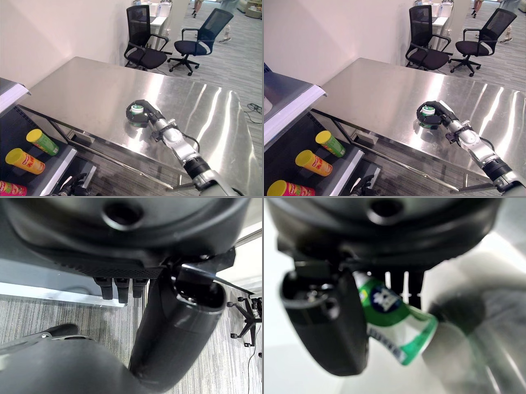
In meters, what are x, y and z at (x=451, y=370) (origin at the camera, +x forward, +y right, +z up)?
(0.115, 0.053, -0.066)

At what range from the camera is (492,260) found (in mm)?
116

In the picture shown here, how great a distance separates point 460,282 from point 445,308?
3.4cm

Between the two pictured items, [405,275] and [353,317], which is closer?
[353,317]

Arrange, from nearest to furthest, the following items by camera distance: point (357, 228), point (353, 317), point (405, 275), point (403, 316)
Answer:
point (357, 228)
point (353, 317)
point (403, 316)
point (405, 275)

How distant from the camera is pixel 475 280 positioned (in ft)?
0.413

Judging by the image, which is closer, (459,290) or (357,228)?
(357,228)

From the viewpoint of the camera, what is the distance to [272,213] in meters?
0.042

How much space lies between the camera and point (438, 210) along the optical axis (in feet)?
0.137

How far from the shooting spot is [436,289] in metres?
0.183

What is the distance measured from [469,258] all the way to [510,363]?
0.355ft

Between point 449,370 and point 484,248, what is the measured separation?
12.6cm

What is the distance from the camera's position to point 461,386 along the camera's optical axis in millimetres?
104

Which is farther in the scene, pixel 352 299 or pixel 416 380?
pixel 416 380

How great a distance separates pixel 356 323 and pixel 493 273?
125mm

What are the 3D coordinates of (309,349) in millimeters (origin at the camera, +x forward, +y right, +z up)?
(61, -41, -24)

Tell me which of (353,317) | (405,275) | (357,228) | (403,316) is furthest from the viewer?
(405,275)

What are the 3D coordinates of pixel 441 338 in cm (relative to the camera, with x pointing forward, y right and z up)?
(13.5, 5.1, -4.2)

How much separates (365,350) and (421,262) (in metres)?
0.064

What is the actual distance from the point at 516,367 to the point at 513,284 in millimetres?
61

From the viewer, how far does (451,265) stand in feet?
0.555

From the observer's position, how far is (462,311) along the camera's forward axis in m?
0.128

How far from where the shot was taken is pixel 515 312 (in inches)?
3.66
